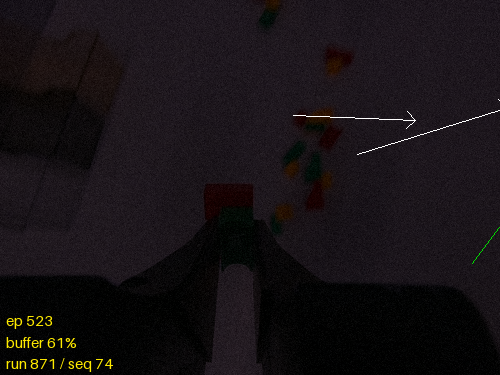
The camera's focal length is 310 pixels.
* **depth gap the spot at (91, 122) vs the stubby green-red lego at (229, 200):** 22.6 cm
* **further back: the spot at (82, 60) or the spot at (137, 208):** the spot at (82, 60)
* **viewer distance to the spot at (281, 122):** 36.8 cm
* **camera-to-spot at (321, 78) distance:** 37.6 cm
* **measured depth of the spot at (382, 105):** 35.7 cm
